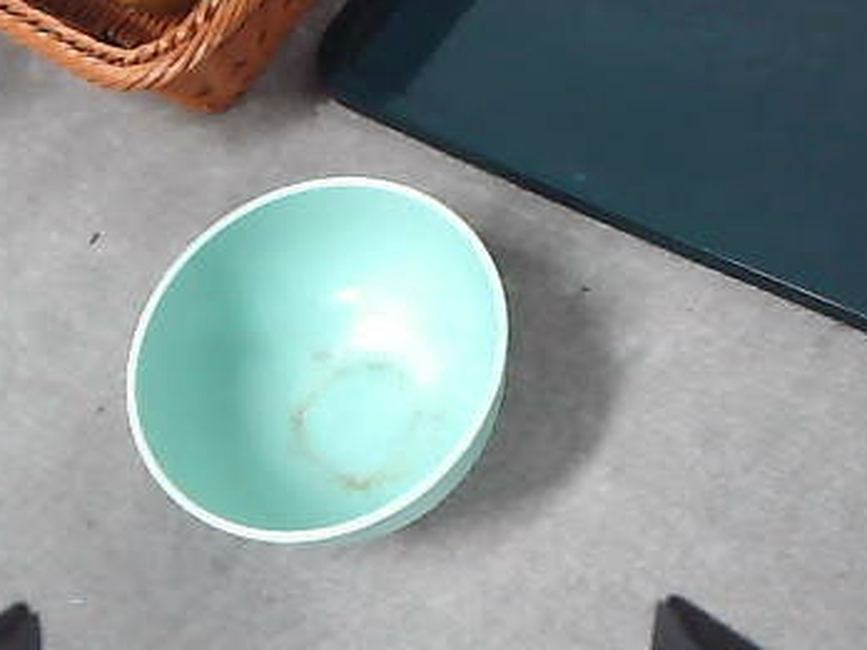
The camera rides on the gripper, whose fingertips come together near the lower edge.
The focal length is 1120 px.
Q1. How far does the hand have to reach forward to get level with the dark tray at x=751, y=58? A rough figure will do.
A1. Approx. 30 cm.

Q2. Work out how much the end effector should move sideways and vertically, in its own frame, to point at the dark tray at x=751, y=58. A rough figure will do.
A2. To center the dark tray at x=751, y=58 on the tool axis, the gripper moves 14 cm right and 3 cm up.

